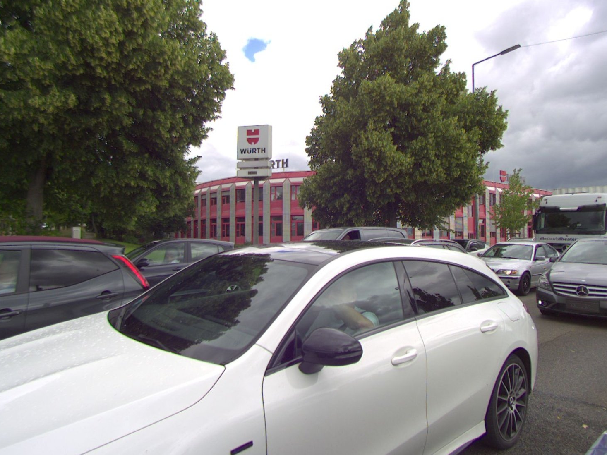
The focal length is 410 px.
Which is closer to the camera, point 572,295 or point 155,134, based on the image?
point 572,295

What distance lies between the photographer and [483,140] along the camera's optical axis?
1897cm

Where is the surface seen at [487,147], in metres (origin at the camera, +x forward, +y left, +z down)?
(19.26, -8.42, -3.54)

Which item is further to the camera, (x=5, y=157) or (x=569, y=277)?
(x=5, y=157)

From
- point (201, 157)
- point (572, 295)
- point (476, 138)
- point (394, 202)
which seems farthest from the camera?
point (394, 202)

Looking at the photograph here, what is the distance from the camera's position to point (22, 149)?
10.4 meters

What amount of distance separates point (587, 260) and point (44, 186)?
14281 mm

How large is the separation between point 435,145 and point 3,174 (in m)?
14.5

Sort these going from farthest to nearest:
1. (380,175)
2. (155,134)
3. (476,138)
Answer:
(476,138) → (380,175) → (155,134)

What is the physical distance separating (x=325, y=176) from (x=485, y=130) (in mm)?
7327

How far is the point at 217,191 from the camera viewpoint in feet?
145

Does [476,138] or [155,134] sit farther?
[476,138]

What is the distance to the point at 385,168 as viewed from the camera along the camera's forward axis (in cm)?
1553

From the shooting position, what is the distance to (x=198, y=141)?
1168 cm

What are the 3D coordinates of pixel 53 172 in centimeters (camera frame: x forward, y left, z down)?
(1010, 631, -133)

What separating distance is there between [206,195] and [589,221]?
36214 mm

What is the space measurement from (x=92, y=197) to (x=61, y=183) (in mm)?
1038

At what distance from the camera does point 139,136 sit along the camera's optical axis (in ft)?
39.2

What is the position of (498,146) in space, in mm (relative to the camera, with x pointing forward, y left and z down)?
(18823, -8749, -3486)

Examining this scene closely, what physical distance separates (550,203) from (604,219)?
1.89 m

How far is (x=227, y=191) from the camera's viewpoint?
4304 centimetres

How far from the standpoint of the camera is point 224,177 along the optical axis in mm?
43938

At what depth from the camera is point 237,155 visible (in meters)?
26.5
